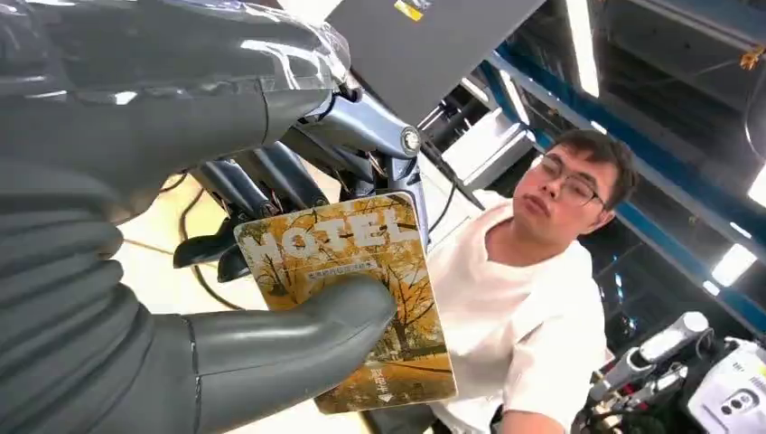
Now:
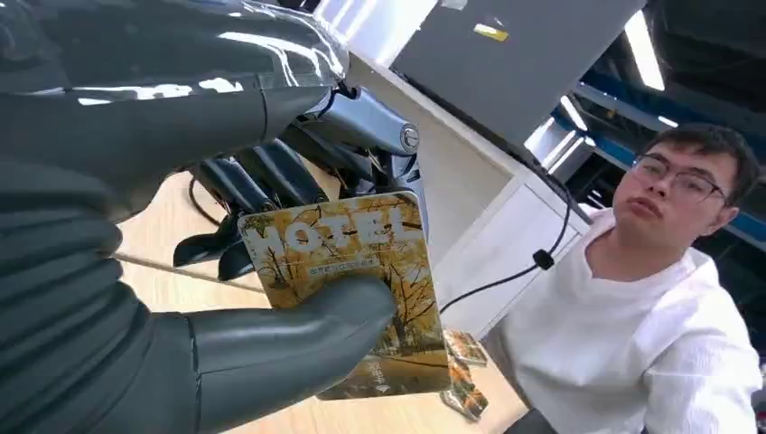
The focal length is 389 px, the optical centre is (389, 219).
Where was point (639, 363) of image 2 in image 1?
[511, 339]
